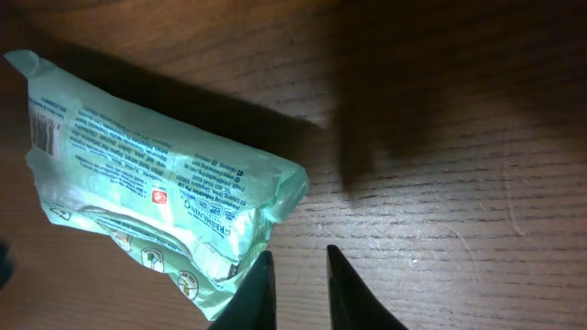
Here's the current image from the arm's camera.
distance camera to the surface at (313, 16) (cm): 8.7
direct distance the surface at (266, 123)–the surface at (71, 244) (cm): 16.4
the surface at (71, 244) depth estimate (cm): 18.4
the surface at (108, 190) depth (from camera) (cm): 10.8
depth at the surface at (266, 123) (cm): 10.7
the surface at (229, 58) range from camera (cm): 10.1
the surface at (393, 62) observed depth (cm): 8.6
